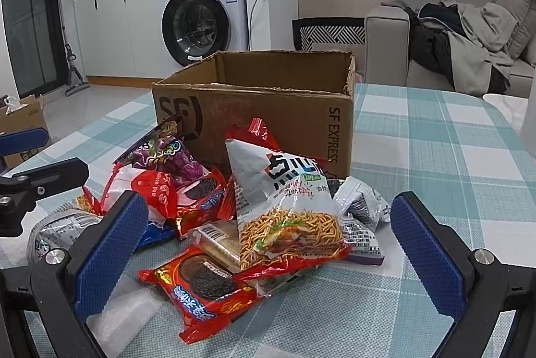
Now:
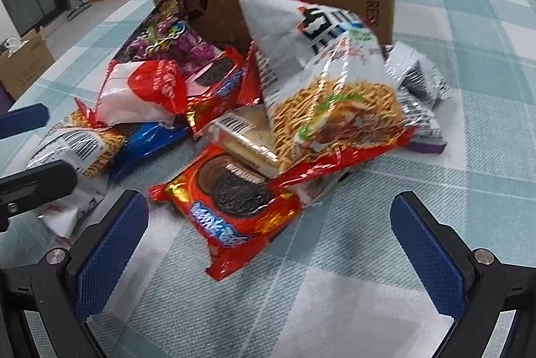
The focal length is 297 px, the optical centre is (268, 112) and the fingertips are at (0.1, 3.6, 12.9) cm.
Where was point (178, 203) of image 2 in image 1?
[163, 284]
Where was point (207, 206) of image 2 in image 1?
[185, 289]
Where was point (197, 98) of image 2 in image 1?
[185, 208]
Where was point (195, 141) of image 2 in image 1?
[180, 241]
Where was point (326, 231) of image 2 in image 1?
[278, 319]
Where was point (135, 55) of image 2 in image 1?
[136, 161]
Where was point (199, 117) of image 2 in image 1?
[185, 223]
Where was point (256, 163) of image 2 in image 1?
[226, 263]
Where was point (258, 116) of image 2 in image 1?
[231, 229]
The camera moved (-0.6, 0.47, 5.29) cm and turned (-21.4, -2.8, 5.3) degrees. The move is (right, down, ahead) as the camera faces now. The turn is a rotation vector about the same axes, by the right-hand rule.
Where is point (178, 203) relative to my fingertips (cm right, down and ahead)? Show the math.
Same point in image 1: (163, 284)
Lens distortion: too large to triangulate
Depth: about 14.4 cm
Right of the camera: about -4.7 cm
Down from the camera: about 4.7 cm
From the fingertips = (right, down, depth) - fingertips = (-4.7, 4.7, 14.4) - (0.1, 3.6, 12.9) = (-4.8, 1.1, 1.5) cm
Would closing now pinch that exact spot? maybe
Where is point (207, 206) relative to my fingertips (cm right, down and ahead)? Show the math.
Same point in image 1: (185, 289)
Lens distortion: too large to triangulate
Depth: about 13.5 cm
Right of the camera: about -3.0 cm
Down from the camera: about 4.5 cm
From the fingertips = (right, down, depth) - fingertips = (-3.0, 4.5, 13.5) - (0.1, 3.6, 12.9) = (-3.1, 0.9, 0.6) cm
Would closing now pinch that exact spot? maybe
